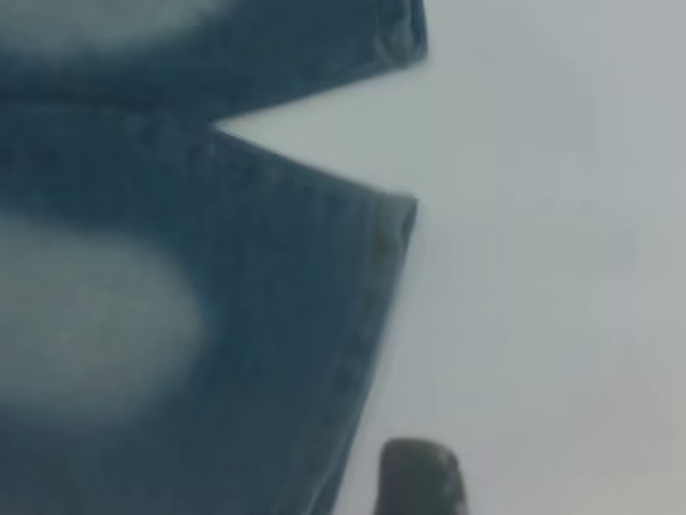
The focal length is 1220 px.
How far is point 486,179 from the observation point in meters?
0.58

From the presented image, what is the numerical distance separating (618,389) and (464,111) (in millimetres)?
162

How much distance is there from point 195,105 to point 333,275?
0.13 metres

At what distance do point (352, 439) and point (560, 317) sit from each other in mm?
107

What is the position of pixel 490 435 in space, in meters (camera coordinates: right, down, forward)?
(0.061, 0.074, 0.517)

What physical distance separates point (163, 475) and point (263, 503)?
0.150 ft

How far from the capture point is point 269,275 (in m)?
0.56

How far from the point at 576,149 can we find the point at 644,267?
0.230ft

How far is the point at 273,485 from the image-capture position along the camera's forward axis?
514 millimetres

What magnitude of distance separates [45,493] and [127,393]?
55 millimetres

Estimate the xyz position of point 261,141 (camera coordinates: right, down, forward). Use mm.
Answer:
(-40, -58, 605)

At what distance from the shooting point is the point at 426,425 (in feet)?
1.71

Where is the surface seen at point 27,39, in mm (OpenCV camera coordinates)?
(-172, -119, 655)

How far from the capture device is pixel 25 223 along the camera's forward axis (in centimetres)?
59.0

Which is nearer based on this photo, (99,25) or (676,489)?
(676,489)

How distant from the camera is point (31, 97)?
63.3 cm

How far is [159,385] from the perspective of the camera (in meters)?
0.54

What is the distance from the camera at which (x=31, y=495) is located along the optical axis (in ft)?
1.71

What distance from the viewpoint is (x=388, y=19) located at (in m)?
0.64
